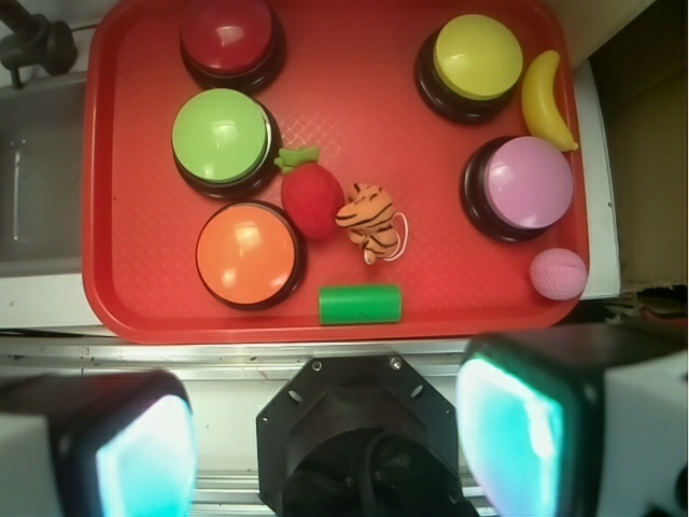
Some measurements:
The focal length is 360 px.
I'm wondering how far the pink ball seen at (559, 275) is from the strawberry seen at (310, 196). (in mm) Just about 204 mm.
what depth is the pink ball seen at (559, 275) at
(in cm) Looks like 27.2 cm.
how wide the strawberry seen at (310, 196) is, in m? I'd estimate 0.046 m.
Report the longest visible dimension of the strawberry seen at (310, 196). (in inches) 2.8 in end to end.
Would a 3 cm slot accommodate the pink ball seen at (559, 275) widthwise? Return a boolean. False
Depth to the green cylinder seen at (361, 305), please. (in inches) It's roughly 11.0 in from the lens.
